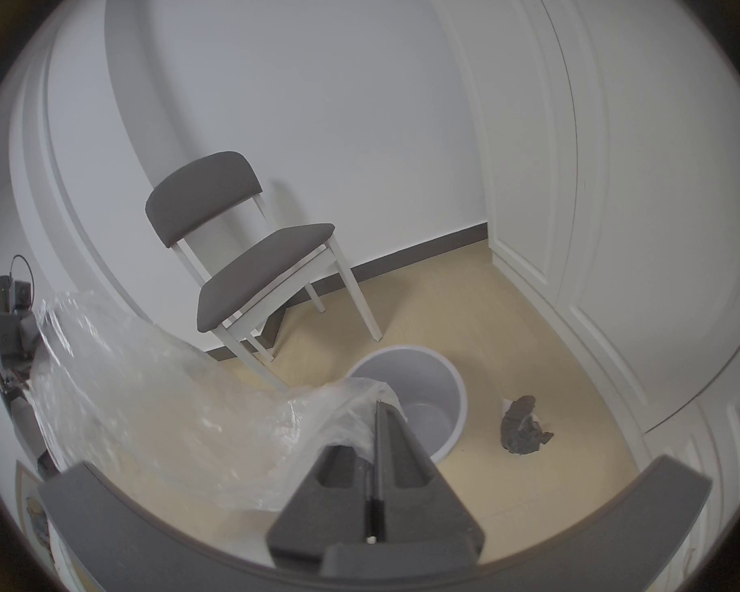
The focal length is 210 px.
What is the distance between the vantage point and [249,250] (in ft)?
2.089

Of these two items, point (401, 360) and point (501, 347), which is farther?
point (501, 347)

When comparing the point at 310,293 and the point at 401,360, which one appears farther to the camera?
the point at 310,293

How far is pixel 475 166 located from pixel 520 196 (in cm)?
42.0

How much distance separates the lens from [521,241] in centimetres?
55.2

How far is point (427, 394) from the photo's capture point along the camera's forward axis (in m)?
0.472

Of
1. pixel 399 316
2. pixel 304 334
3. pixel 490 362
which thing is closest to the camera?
pixel 490 362

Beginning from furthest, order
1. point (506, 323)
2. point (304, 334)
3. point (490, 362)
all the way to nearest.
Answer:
point (304, 334) > point (506, 323) > point (490, 362)

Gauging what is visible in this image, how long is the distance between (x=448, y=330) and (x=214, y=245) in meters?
0.962

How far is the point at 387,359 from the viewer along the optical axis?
41.4cm

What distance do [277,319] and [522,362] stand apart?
1.060 metres

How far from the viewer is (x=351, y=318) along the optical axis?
89.3cm

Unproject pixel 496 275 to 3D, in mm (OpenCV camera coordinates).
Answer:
(513, -83, 777)

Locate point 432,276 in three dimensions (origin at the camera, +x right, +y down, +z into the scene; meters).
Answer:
(0.281, -0.089, 0.920)

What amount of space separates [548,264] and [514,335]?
0.765 ft

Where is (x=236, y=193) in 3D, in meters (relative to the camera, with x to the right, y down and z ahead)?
(-0.457, -0.353, 0.602)

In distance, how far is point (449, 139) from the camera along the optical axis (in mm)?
705

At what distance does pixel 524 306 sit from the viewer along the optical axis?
0.621 m

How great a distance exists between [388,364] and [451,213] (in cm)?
78.8

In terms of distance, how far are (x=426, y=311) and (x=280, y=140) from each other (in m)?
0.879

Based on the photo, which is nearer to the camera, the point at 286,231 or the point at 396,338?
the point at 286,231

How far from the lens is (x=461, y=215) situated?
91.0cm

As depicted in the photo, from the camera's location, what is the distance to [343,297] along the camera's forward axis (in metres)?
1.036
